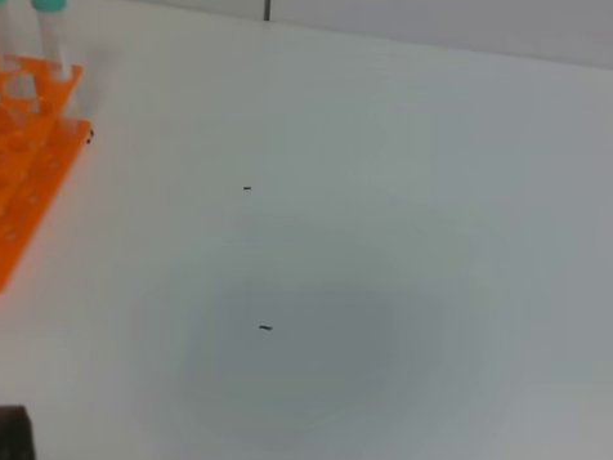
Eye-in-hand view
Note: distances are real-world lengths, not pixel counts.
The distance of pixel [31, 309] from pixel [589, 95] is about 47.1 centimeters.
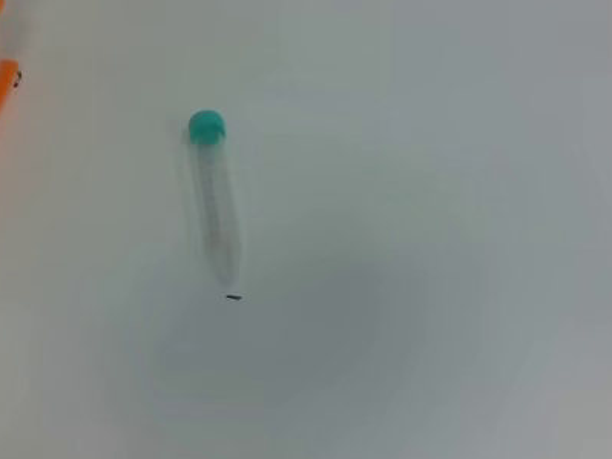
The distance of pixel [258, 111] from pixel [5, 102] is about 15.7 centimeters.
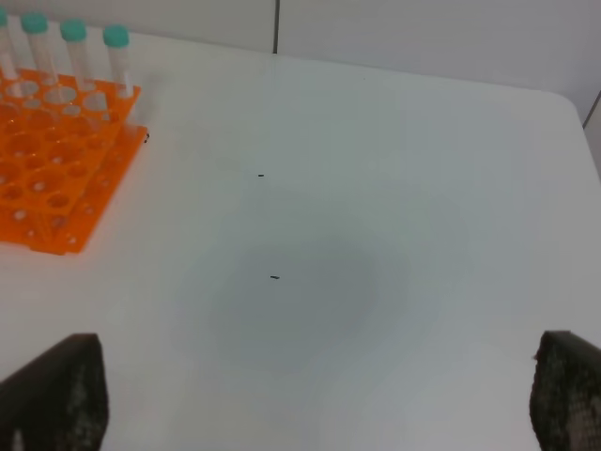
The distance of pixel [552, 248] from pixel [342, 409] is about 24.7 centimeters.
